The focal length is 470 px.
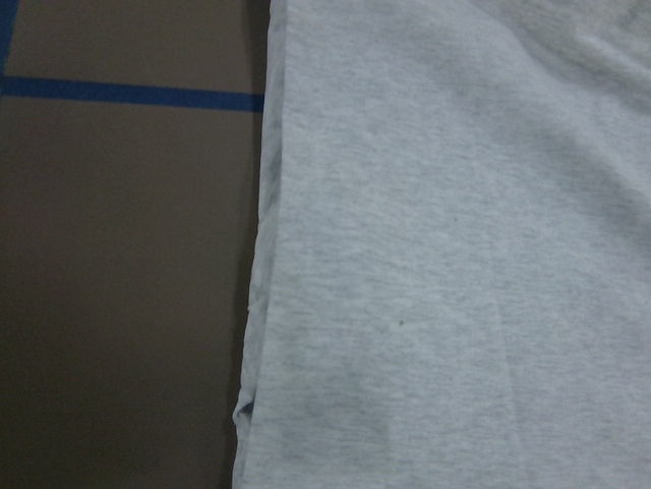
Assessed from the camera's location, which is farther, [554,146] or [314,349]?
[554,146]

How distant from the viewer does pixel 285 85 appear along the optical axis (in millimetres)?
212

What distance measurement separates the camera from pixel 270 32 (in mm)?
226

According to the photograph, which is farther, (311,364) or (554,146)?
(554,146)

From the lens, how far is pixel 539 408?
0.20m

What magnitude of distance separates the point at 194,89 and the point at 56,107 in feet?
0.20

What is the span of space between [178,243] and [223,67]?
3.60 inches

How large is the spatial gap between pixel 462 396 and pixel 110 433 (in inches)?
5.37

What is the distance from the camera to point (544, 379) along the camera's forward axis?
202mm

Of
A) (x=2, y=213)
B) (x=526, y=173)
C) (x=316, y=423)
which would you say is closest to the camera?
(x=316, y=423)

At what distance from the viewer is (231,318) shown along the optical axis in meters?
0.20

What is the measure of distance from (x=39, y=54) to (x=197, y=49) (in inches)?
2.79

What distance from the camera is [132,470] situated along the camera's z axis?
6.95 inches

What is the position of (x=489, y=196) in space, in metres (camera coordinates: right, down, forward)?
(0.076, -0.024, 0.220)

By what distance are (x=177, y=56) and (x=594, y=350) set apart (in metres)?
0.24

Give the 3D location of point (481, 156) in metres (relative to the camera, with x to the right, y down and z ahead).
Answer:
(0.074, -0.043, 0.225)

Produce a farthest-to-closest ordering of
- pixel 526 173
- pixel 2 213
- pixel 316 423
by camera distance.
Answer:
pixel 526 173 → pixel 2 213 → pixel 316 423

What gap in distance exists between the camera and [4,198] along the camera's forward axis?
0.20 m

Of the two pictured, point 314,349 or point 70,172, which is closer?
point 314,349

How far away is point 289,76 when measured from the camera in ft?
0.70

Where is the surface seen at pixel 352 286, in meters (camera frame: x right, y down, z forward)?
(0.010, 0.016, 0.187)

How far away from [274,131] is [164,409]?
0.12m

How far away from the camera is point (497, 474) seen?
185 millimetres
